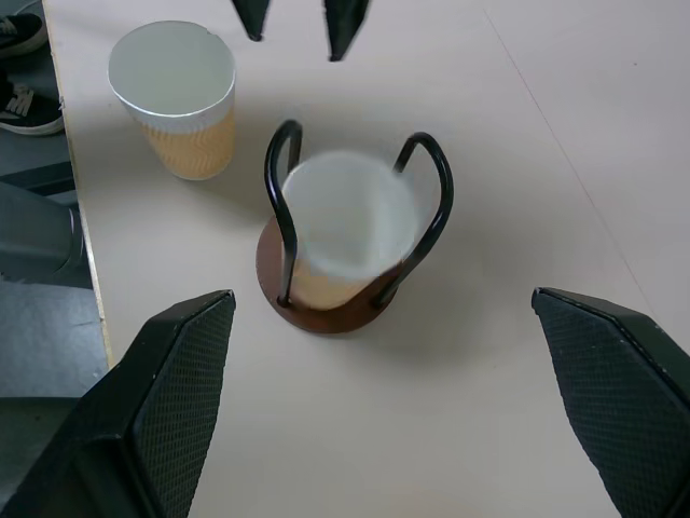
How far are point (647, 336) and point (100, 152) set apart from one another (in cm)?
34.6

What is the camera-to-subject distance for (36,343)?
91.7 centimetres

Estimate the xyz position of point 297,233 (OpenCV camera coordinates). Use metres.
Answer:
(-0.021, -0.013, 0.216)

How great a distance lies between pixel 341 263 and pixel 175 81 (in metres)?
0.186

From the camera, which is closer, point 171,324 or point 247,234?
point 171,324

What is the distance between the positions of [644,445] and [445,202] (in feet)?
0.498

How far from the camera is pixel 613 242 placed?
0.351 m

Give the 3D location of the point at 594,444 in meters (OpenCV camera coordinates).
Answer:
(0.048, 0.035, 0.079)

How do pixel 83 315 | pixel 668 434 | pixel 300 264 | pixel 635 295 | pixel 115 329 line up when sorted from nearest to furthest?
1. pixel 668 434
2. pixel 300 264
3. pixel 115 329
4. pixel 635 295
5. pixel 83 315

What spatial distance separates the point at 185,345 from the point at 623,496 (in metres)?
0.078

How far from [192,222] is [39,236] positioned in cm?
21.6

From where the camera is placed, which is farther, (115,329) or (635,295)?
(635,295)

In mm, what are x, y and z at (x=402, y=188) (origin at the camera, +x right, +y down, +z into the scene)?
(36, -40, 240)

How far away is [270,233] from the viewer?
1.014 ft

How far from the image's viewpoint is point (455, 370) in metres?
0.296

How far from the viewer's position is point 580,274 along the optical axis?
13.24 inches

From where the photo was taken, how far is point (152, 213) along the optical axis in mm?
305

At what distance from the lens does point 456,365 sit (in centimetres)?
29.8

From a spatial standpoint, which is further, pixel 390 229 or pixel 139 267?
pixel 139 267

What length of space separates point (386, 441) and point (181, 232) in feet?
0.661

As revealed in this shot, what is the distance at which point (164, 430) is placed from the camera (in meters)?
0.064

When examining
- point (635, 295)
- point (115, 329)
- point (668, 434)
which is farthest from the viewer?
point (635, 295)

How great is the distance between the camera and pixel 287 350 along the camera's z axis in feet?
0.944
